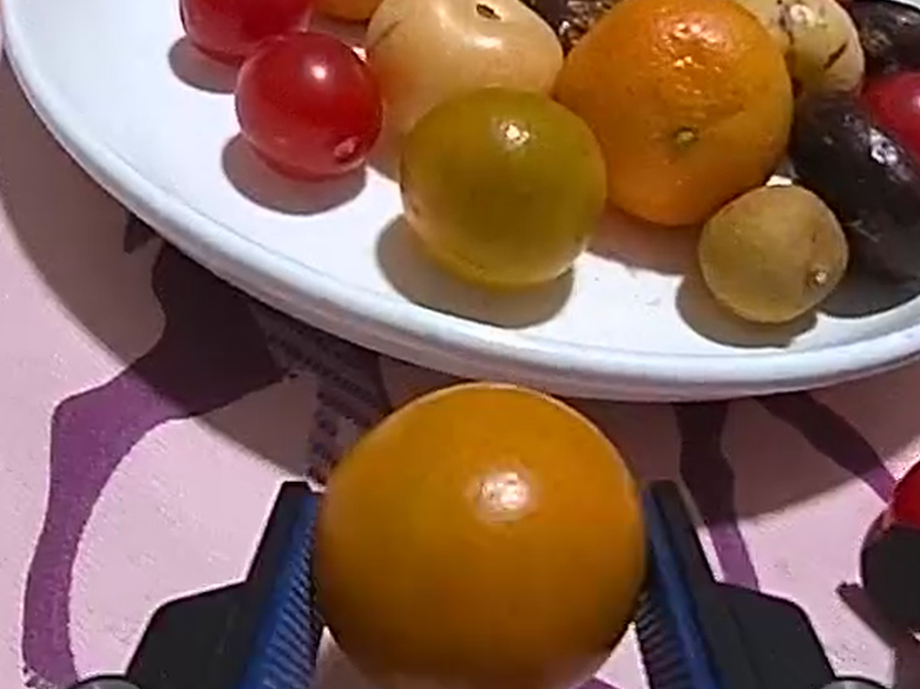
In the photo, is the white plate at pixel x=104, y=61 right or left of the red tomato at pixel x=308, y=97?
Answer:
left
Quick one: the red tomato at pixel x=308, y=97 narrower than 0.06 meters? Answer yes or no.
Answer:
yes
